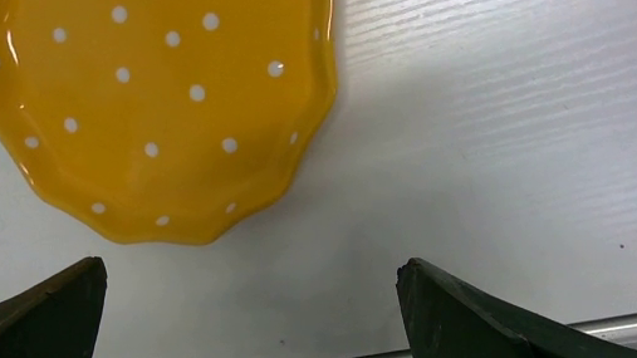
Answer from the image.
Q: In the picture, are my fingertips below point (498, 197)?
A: Yes
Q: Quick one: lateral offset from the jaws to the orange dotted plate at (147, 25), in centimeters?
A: Left by 5.1 cm
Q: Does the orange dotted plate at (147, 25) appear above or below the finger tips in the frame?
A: Above
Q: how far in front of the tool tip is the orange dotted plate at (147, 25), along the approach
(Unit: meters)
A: 0.141 m
